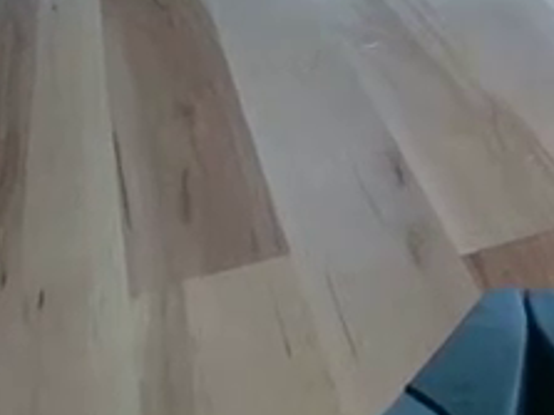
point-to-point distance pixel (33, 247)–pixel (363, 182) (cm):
9.7
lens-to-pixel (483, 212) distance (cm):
23.5
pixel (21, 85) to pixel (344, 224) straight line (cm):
15.2
